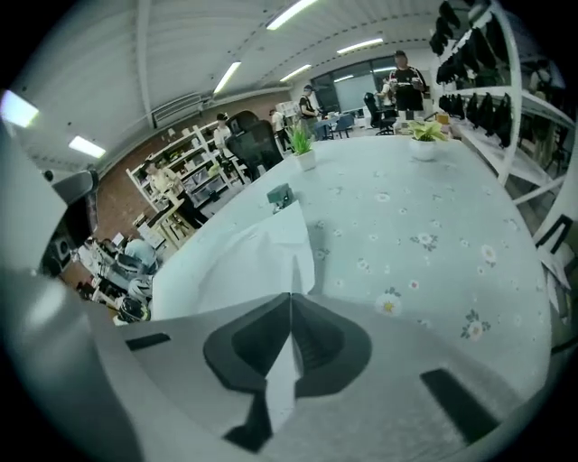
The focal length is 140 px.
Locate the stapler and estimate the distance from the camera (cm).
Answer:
(280, 195), 21.6 cm

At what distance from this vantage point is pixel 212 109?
3122 millimetres

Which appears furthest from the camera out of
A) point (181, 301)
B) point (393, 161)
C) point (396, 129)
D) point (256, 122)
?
point (396, 129)

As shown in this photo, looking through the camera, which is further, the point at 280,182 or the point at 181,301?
the point at 280,182

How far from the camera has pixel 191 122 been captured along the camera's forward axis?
285.0cm

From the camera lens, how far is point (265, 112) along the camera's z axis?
12.838 ft

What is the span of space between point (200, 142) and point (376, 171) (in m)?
4.444

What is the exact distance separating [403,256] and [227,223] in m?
0.318

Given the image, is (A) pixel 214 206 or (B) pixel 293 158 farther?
(A) pixel 214 206

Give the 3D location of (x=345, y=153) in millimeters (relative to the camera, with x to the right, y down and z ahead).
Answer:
(161, -218, 359)

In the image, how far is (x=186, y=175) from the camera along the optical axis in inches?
115.40

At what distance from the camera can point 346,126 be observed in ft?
8.546

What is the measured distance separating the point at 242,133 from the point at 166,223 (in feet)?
8.203

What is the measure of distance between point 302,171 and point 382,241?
291 mm

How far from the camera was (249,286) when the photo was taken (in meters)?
0.146

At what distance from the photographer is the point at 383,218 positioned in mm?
149

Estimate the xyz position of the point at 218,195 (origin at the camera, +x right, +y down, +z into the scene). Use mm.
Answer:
(-2038, -892, 3488)

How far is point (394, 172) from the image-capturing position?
0.687ft

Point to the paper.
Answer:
[245, 262]
